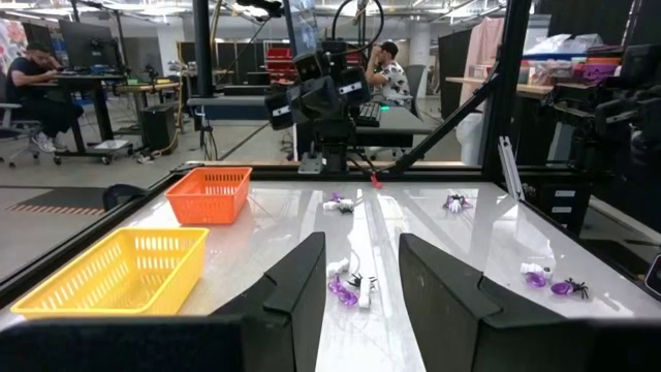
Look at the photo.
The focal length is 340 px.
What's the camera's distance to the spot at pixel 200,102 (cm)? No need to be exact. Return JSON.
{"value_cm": 109}
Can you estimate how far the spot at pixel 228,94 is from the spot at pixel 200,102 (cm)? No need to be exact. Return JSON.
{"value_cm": 17}
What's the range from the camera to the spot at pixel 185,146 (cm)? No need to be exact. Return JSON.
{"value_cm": 444}
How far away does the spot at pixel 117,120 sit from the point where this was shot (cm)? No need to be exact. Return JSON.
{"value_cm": 473}
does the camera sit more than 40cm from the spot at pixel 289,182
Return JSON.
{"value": true}
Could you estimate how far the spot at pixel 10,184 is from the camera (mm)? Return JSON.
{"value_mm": 3118}
